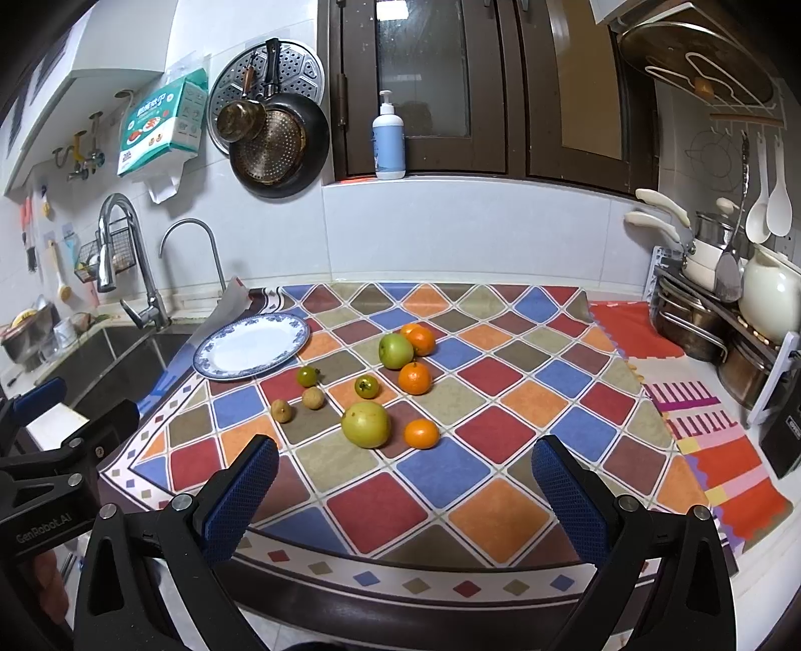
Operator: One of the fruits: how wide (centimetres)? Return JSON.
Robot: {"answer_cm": 5.1}
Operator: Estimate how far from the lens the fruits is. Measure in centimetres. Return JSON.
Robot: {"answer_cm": 29.1}
